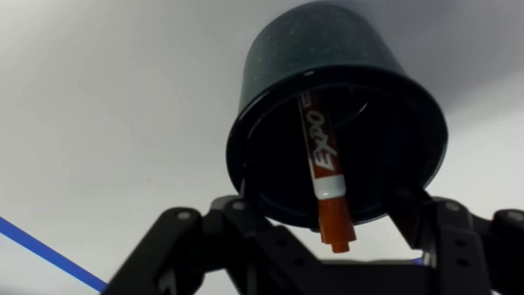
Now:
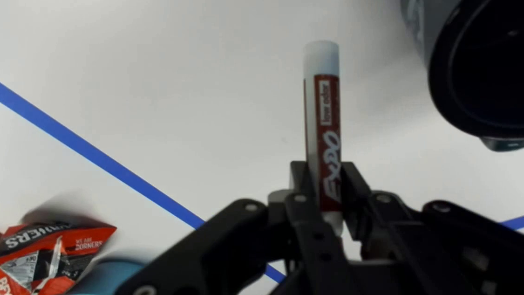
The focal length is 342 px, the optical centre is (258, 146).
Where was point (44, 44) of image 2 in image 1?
out of view
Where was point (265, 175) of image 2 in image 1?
[133, 216]
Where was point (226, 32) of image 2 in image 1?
[77, 67]
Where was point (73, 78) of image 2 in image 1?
out of view
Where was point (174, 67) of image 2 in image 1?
[20, 96]
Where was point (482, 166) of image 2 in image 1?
hidden
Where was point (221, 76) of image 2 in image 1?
[75, 110]
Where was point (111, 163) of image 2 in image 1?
out of view
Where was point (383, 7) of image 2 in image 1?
[237, 66]
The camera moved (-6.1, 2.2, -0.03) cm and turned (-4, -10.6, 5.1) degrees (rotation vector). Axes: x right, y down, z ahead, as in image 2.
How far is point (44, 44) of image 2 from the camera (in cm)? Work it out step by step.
Match in image 1: out of view, so can't triangulate
Depth by eye ~ 27.1 cm
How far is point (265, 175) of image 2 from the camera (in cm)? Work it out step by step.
Match in image 1: (133, 216)
Lens distortion: small
With the camera's turn undone = (133, 216) rotated by (4, 10.6, -5.1) degrees = (207, 196)
Shift in x = 207 - 265 = -58 px
Pixels from centre = 207 - 258 = -51 px
Depth = (focal length * move right - pixels from centre * move ahead) / shift = (342 * (-6.1) - (-51) * (-0.03)) / (-58) = (-2086.2 - 1.53) / (-58) = -2087.73 / (-58) = 36.0 cm
